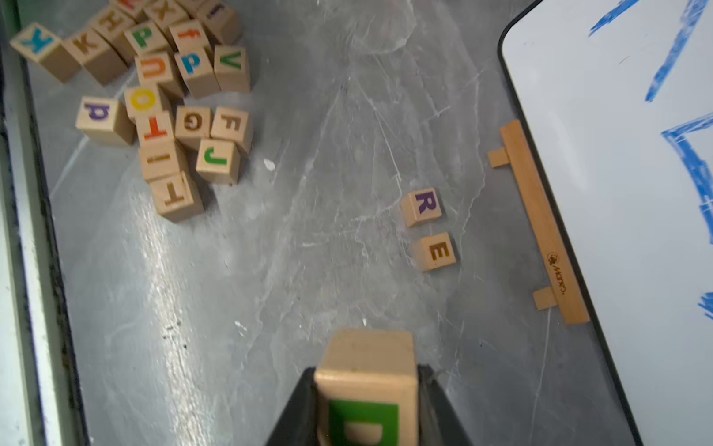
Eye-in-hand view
Prompt: From the camera, how far is point <300, 114>?
A) 55.0 centimetres B) 33.3 centimetres
Response: B

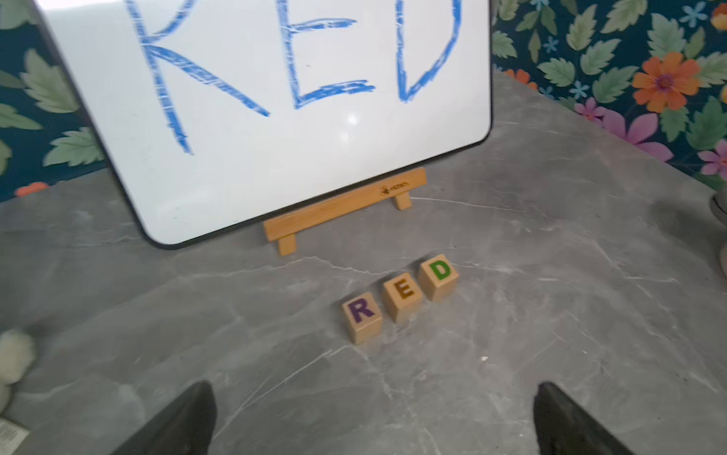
Prompt: From the camera, how far is point <330, 356>?
A) 53.1 centimetres B) 31.0 centimetres
Response: B

